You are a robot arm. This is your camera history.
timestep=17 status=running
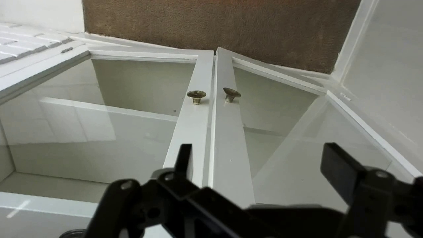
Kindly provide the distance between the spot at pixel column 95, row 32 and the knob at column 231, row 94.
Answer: approx. 78.0 centimetres
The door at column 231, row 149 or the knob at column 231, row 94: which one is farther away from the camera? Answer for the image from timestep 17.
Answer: the knob
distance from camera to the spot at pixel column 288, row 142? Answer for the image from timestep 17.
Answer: approx. 66.7 centimetres
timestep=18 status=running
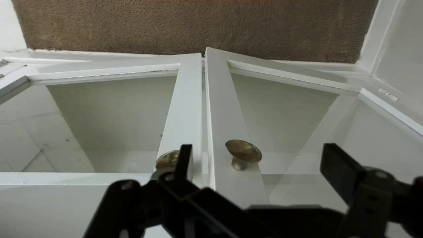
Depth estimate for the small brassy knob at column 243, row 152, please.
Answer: approx. 24.9 centimetres
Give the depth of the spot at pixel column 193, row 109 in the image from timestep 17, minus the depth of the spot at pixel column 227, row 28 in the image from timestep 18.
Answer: -26.8 centimetres
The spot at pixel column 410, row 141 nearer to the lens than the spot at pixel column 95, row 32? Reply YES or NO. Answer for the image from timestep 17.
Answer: YES
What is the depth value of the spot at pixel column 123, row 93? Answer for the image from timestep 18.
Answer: approx. 68.5 centimetres
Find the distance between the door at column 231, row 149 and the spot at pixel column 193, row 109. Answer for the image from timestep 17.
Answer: approx. 14.0 centimetres
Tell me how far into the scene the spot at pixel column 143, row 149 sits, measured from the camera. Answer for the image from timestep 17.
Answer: approx. 64.8 centimetres
